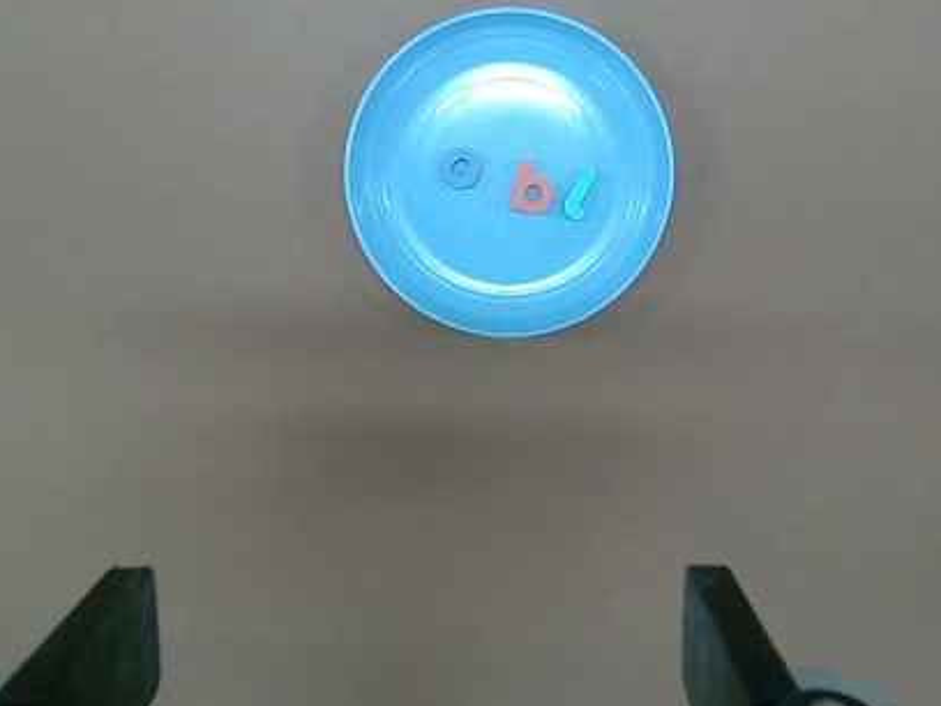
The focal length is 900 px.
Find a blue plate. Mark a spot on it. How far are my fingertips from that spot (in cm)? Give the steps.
Where the fingertips would meet: pixel (423, 585), depth: about 16.4 cm
Blue plate: pixel (510, 144), depth: about 54.9 cm
Ahead = object depth - fingertip depth = 54.9 - 16.4 = 38.5 cm
Right of the fingertips: about 2.9 cm
Down from the fingertips: about -12.6 cm
Total distance = sqrt(ahead^2 + right^2 + down^2) = sqrt(38.5^2 + 2.9^2 + (-12.6)^2) = 40.6 cm
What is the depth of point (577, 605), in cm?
59.5
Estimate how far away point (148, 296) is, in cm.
56.6
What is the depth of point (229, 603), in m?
0.59
